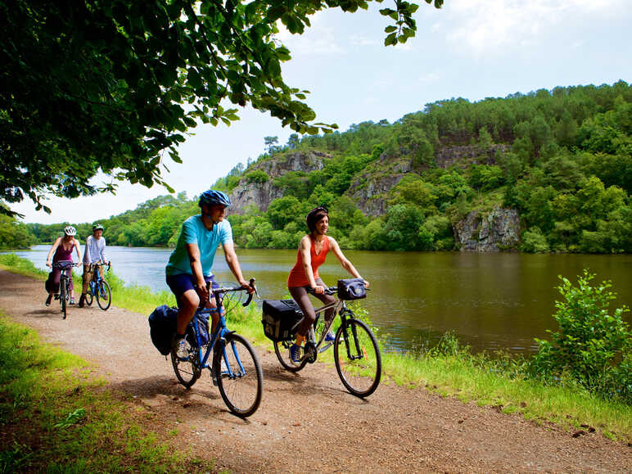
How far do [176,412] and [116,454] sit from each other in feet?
2.73

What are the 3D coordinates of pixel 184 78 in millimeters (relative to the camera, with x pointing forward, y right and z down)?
(3963, -1335, -1614)

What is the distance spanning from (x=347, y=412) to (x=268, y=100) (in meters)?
3.15

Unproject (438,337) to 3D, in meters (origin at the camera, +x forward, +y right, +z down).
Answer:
(12.69, 3.98, 3.28)

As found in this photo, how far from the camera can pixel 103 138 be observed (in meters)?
3.99

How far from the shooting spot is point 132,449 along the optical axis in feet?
9.80

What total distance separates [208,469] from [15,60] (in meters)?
3.49

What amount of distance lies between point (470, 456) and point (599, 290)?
171 inches

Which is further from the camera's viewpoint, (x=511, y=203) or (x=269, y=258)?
(x=511, y=203)

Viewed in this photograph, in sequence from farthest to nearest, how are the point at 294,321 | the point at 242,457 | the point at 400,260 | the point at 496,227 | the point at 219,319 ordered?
the point at 496,227, the point at 400,260, the point at 294,321, the point at 219,319, the point at 242,457

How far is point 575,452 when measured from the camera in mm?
3461

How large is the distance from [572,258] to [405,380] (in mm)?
49876

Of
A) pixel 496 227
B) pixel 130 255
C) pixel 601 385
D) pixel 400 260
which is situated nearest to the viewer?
pixel 601 385

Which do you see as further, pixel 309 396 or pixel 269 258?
pixel 269 258

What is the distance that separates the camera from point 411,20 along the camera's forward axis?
2898 millimetres

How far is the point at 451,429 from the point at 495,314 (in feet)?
45.1

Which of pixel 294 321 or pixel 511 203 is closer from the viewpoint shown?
pixel 294 321

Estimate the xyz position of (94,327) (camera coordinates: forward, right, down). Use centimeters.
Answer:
(761, -432, 176)

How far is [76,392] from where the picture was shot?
161 inches

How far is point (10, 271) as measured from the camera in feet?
58.2

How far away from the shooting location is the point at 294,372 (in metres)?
5.30

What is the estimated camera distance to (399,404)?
440cm

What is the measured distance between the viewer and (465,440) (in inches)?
141
